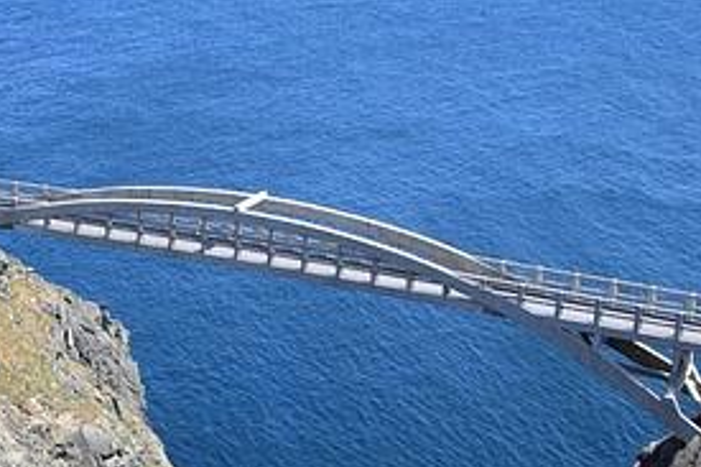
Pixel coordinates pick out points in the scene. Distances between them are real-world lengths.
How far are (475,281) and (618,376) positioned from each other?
5.06 meters

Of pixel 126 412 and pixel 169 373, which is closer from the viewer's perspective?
pixel 126 412

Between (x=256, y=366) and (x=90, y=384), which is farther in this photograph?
(x=256, y=366)

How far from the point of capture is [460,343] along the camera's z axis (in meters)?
79.5

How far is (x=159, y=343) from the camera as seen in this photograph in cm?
7835

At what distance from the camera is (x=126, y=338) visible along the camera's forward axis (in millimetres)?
70202

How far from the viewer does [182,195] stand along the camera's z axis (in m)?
50.2

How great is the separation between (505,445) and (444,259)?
908 inches

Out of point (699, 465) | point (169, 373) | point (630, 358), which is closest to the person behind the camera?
point (699, 465)

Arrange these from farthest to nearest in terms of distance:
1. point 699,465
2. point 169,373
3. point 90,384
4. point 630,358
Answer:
point 169,373 > point 90,384 > point 630,358 > point 699,465

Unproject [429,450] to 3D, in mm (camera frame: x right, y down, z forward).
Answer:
(3490, 9594, 68795)

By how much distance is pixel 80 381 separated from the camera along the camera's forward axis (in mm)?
61674

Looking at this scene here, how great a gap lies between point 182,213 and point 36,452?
1154 centimetres

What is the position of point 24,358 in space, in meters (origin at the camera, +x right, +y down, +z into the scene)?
(-12.41, 4.75, 58.36)

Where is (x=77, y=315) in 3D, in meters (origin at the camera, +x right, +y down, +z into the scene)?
(-11.99, 3.58, 67.69)

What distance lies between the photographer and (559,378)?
76067 mm

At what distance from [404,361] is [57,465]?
26.3m

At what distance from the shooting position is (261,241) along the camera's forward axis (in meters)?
50.8

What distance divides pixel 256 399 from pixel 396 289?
2632 centimetres

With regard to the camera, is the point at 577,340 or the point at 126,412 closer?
the point at 577,340

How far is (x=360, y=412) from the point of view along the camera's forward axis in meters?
72.3

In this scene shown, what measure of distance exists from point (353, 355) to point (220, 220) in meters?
29.8

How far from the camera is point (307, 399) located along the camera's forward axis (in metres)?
73.3
